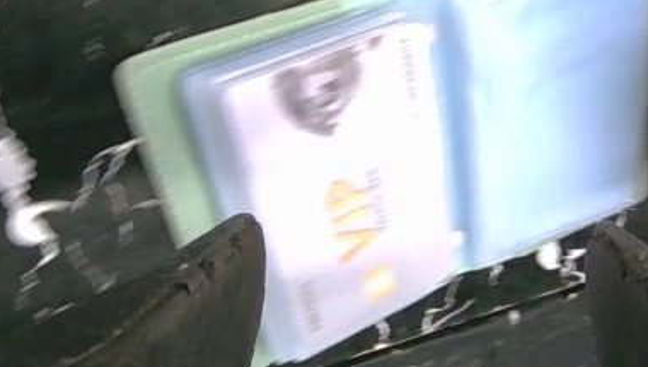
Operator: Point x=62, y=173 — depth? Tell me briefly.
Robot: Close to 7.5 inches.
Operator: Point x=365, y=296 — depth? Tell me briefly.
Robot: Close to 8.7 inches.
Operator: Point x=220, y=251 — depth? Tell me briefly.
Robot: Close to 4.9 inches.
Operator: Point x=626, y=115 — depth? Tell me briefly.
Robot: Close to 8.9 inches.
